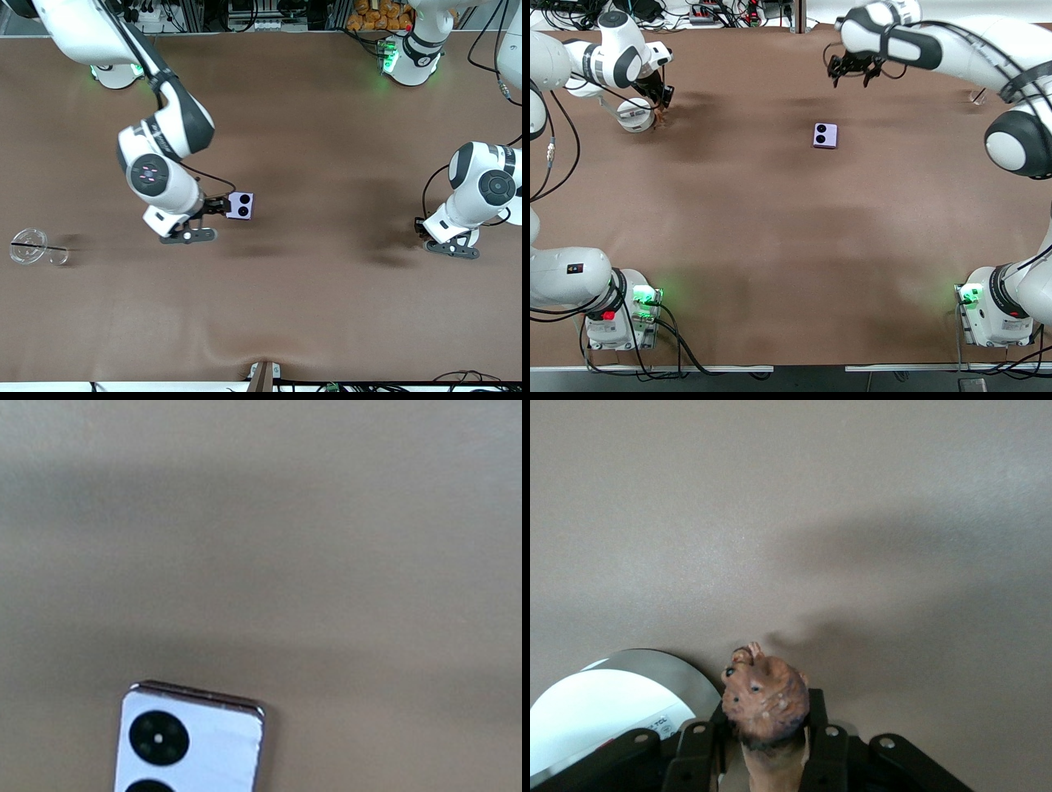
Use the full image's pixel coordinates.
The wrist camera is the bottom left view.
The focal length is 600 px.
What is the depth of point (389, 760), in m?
0.312
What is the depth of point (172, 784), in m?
0.307
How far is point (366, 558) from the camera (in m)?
0.289
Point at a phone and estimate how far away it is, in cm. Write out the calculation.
Position in the image: (192, 768)
Edges: (116, 755), (257, 779)
Size in pixels = sqrt((257 - 116)^2 + (779 - 755)^2) = 143 px
Real size ≈ 7.4 cm
Distance = focal length * real size / size in pixels = 600 * 7.4 / 143 = 31.0 cm
